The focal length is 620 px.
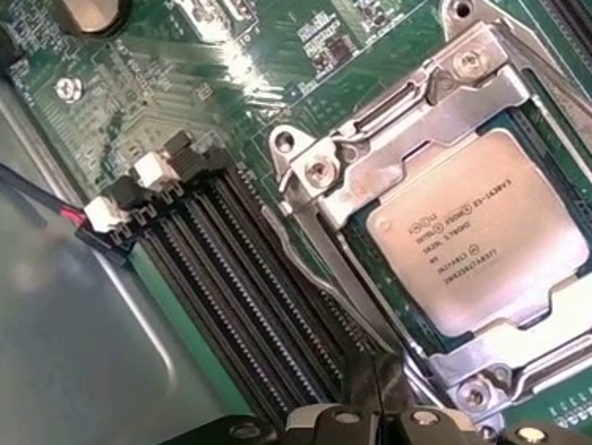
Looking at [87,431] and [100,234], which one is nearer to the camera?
[87,431]

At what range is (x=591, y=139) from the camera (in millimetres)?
139

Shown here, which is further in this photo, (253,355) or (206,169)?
(253,355)

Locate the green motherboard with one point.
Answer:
[215,27]

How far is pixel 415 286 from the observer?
0.509 feet

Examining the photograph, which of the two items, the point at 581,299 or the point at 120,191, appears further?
the point at 120,191

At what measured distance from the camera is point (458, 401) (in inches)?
6.22

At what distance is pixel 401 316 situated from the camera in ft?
0.530

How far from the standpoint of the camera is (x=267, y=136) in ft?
0.557

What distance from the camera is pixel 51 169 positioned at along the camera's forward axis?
0.189 metres

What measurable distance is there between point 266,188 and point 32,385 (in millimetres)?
75

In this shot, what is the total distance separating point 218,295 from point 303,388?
3.6 cm

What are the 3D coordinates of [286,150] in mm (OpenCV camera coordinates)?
(-2, -20, 169)

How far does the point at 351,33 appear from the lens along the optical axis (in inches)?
6.20

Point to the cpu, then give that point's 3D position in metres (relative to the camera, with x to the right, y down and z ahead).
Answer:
(482, 235), at (0.045, 0.003, 0.148)

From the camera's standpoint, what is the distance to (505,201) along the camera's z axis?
145 mm

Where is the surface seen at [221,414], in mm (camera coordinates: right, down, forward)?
(-22, 57, 188)

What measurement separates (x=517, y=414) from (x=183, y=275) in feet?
0.322

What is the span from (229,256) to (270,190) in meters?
0.022
